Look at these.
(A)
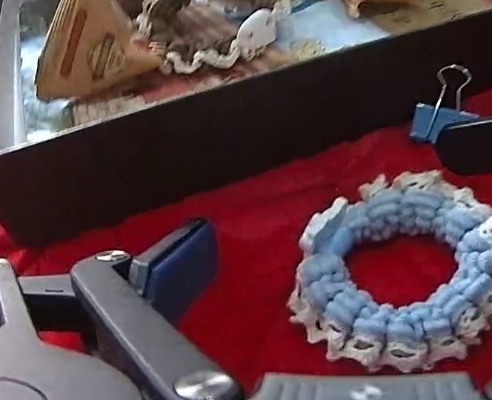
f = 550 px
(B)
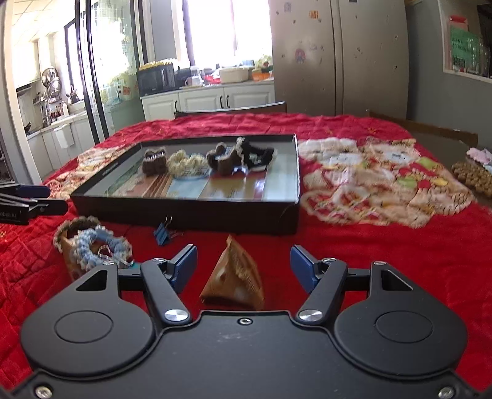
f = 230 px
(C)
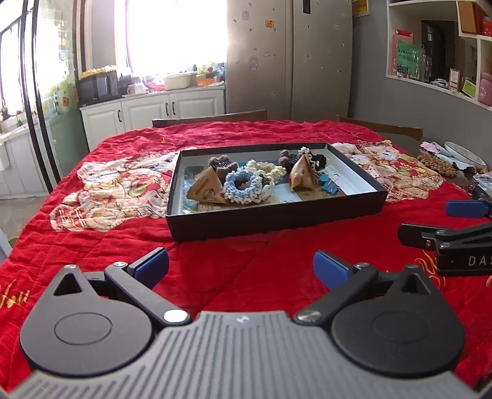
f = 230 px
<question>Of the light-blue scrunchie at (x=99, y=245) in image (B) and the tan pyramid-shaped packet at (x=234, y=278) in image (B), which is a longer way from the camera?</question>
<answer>the light-blue scrunchie</answer>
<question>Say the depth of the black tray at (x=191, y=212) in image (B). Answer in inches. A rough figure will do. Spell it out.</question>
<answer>nine inches</answer>
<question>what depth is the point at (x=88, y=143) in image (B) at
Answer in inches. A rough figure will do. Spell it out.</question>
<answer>eighty-seven inches</answer>
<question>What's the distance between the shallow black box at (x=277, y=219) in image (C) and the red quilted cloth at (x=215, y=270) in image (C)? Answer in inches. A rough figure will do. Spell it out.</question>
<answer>four inches</answer>
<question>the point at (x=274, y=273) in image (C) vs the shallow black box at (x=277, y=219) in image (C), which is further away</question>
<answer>the shallow black box at (x=277, y=219) in image (C)</answer>
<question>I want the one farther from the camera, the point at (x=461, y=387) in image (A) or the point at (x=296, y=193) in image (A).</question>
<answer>the point at (x=296, y=193) in image (A)</answer>
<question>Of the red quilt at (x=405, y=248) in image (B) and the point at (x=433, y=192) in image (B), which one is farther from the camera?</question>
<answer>the point at (x=433, y=192) in image (B)</answer>
